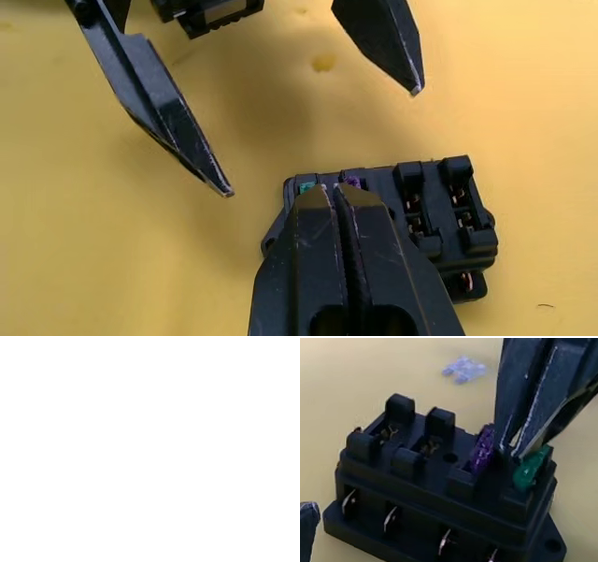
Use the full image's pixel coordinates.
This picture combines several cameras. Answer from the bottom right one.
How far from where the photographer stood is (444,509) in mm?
124

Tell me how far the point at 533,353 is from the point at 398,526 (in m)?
0.066

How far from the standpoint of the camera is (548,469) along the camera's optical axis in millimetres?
129

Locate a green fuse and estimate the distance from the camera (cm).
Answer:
(530, 471), 11.7 cm

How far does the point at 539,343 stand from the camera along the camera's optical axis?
0.364 ft

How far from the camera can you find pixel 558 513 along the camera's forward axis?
15.3cm

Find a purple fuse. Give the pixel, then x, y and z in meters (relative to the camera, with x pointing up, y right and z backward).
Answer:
(484,450), at (0.000, 0.010, -0.125)

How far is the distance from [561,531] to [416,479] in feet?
0.181

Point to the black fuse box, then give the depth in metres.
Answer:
[443, 532], 0.127 metres

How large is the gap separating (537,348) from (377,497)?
0.064 meters

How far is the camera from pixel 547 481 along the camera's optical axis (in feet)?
0.414

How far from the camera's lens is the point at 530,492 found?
0.119m

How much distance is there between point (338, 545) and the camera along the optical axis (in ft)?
0.452

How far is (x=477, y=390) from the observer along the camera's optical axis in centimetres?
22.2

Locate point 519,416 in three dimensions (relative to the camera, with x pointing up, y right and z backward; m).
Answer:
(0.009, 0.019, -0.116)

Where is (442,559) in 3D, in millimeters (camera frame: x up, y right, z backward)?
(-33, -2, -128)

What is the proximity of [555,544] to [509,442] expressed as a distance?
0.042 metres
